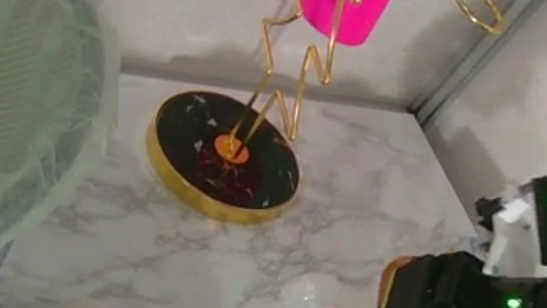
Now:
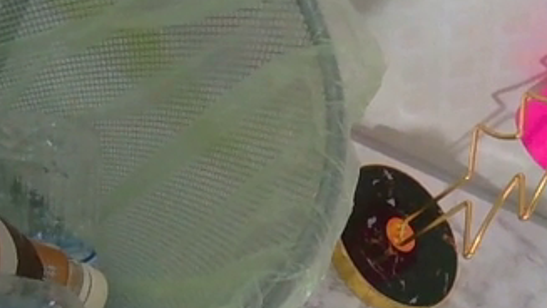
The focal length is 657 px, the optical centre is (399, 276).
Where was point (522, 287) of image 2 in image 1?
[367, 165]
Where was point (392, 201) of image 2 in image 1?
[212, 122]
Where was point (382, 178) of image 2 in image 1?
[194, 103]
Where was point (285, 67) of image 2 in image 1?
out of view
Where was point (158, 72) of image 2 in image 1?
out of view
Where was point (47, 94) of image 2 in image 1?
out of view
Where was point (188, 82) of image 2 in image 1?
out of view
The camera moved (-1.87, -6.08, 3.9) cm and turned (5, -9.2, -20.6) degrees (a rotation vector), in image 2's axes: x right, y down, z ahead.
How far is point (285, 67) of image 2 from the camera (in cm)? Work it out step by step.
Same point in image 1: out of view, so can't triangulate
Depth by eye: about 26.8 cm
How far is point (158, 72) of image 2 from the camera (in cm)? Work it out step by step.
Same point in image 1: out of view, so can't triangulate
Depth by eye: about 31.7 cm
